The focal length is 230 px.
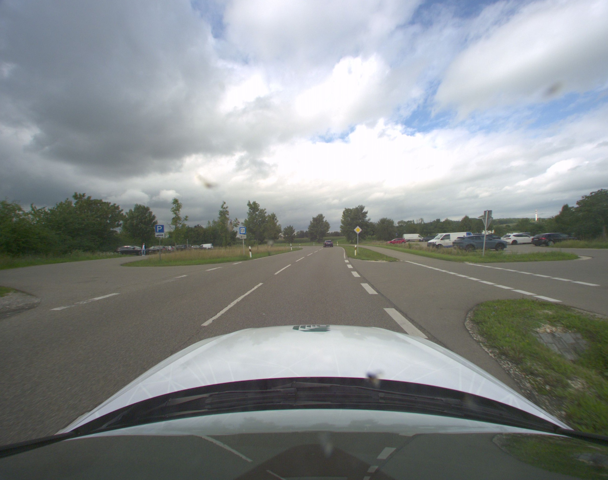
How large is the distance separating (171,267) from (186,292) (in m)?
8.67

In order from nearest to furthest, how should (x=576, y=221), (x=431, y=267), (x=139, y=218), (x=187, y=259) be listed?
(x=431, y=267) < (x=187, y=259) < (x=576, y=221) < (x=139, y=218)

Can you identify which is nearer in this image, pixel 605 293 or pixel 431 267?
pixel 605 293

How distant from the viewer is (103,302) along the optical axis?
5.45 m

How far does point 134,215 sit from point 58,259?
106ft

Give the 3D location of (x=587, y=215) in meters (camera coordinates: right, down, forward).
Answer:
(30.81, -2.52, 25.14)

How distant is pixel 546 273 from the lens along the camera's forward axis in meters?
8.90

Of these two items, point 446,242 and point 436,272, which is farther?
point 446,242

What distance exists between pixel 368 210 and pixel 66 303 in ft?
217

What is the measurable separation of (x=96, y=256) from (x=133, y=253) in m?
8.04

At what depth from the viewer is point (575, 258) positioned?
13.2 m

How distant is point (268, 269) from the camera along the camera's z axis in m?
11.4

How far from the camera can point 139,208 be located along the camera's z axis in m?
50.8

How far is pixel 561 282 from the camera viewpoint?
23.9 feet

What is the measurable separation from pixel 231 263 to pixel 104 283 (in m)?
7.09

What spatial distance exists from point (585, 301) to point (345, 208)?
6532 centimetres

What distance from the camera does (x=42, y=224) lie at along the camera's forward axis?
29.6 m

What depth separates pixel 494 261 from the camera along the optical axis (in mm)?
13327

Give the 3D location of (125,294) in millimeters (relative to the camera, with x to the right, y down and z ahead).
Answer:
(-4958, 1507, 6168)

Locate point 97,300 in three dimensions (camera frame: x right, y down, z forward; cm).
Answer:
(-520, 150, 561)

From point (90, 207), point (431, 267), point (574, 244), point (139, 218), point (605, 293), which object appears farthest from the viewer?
point (139, 218)

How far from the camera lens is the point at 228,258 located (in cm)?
2041
